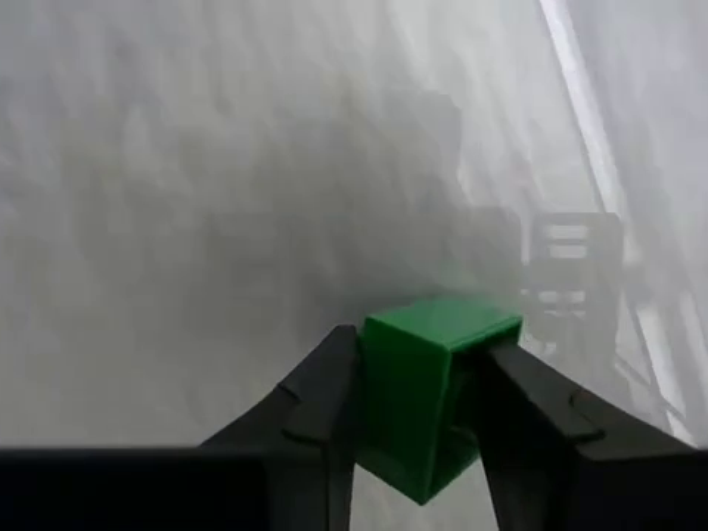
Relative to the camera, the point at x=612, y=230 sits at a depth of 11 cm.
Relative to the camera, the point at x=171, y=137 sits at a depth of 11 cm.
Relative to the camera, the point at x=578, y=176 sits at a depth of 11 cm.
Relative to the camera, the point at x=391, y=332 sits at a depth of 9 cm.
